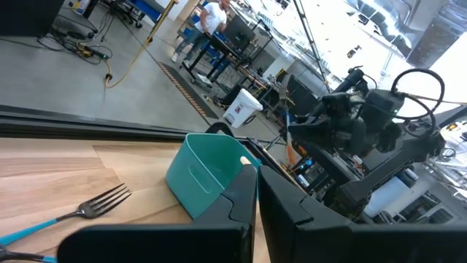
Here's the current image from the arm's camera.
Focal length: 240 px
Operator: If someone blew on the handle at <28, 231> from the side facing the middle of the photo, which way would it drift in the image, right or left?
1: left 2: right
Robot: 1
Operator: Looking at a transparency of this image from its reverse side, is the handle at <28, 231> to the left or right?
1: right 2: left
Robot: 1
